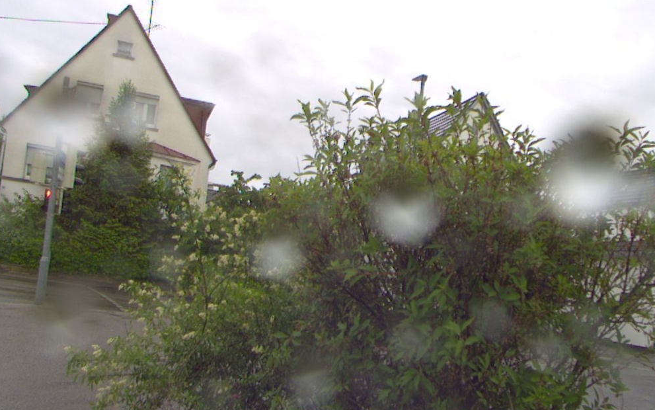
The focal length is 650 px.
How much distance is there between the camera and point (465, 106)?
2259 millimetres

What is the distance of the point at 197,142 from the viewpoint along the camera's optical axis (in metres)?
28.8

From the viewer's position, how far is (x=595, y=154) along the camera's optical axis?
2546 millimetres

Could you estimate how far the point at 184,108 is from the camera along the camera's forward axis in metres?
28.8

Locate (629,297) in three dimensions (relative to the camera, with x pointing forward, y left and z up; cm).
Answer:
(267, -126, -37)

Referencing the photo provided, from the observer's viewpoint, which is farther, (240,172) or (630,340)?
(240,172)

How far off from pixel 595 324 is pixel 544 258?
0.55 metres

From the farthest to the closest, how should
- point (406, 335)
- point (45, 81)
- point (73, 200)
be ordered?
point (45, 81), point (73, 200), point (406, 335)

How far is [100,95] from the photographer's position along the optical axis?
91.8 feet

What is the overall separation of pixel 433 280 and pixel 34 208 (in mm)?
25015

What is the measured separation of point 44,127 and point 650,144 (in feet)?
91.0

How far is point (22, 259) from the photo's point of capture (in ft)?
77.9

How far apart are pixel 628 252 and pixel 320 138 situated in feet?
4.36

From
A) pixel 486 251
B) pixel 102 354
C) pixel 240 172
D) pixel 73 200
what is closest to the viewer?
pixel 486 251

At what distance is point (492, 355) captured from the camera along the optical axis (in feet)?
7.07

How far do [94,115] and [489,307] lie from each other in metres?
28.0

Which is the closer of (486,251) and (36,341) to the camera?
(486,251)

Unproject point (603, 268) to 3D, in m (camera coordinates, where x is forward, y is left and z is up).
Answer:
(2.58, -1.10, -0.25)

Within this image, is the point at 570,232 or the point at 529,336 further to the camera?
the point at 570,232

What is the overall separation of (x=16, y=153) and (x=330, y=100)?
2721 centimetres

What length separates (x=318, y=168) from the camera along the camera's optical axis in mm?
2687

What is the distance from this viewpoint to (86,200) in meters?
24.7

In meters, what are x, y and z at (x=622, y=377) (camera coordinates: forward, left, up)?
(2.16, -1.01, -0.56)
